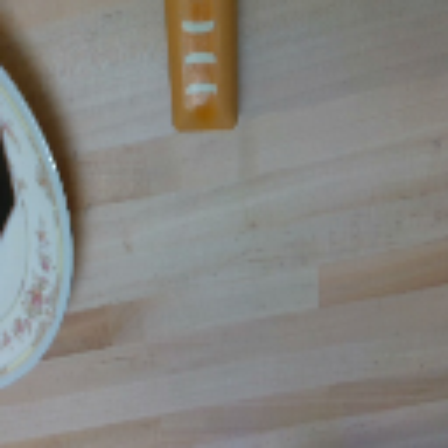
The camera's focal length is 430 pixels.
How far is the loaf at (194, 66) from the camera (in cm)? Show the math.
Actual span ≈ 4.6 cm
Edge pixels: (169, 66), (236, 66)
Span in pixels = 236 - 169 = 67 px
Distance = focal length × actual span / span in pixels = 430 × 4.6 / 67 = 29.5 cm
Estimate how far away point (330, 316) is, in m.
0.404
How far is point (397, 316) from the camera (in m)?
0.405
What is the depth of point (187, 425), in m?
0.458
